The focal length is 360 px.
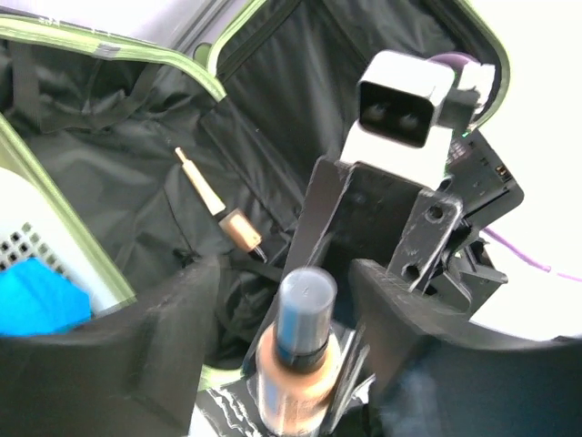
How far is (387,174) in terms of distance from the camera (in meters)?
0.19

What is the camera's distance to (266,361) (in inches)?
5.77

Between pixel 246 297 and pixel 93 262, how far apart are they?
241 mm

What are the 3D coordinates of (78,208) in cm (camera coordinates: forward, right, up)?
(39.9, -24.3, 1.5)

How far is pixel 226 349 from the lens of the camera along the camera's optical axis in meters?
0.43

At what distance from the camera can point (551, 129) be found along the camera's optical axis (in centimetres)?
55.1

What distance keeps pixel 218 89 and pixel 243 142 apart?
102 millimetres

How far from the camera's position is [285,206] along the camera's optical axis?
641 millimetres

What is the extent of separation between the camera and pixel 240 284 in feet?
1.60

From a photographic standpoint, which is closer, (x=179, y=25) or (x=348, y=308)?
(x=348, y=308)

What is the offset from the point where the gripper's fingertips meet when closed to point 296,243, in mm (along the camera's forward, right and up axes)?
(43, 4, 8)

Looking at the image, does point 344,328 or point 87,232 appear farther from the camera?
point 87,232

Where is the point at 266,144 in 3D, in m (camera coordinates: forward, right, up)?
(0.649, -0.047, 0.142)

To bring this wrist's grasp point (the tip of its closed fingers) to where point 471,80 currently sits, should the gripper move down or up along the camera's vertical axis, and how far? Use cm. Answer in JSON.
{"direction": "up", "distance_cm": 8.9}

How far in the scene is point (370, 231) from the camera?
0.18 metres

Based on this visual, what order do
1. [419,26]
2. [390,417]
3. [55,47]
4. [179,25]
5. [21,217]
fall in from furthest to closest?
1. [179,25]
2. [419,26]
3. [55,47]
4. [21,217]
5. [390,417]

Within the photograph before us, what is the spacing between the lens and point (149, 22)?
68.5 centimetres

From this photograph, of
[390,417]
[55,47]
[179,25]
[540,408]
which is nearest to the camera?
[540,408]

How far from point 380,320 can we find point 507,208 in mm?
204

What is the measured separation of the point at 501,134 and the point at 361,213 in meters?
0.51

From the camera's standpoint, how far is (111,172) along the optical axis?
0.45 m

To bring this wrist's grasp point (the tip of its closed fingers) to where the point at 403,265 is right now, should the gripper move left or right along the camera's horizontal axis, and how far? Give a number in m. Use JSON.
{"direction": "right", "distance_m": 0.057}

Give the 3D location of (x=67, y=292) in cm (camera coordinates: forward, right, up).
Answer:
(25.0, -16.0, -5.0)

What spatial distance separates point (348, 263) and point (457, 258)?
0.15m

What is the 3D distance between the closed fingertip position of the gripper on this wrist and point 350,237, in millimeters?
52

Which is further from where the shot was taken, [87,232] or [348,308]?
[87,232]

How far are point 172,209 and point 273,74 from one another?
30.5 centimetres
